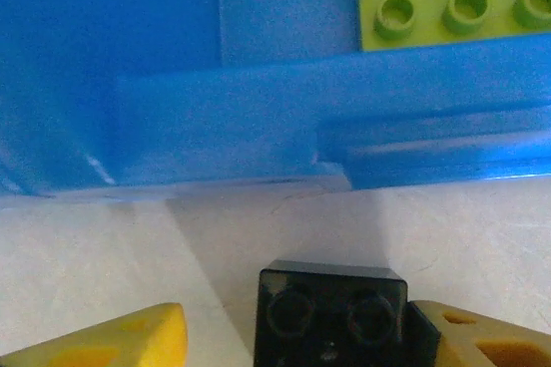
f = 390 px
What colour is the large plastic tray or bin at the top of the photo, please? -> The plastic tray or bin is blue.
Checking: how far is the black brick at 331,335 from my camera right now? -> The distance between the camera and the black brick at 331,335 comes out to 8 centimeters.
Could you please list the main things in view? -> Toy bricks, a plastic tray, gripper fingers
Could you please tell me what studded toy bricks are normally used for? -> They are normally joined together to build toy structures.
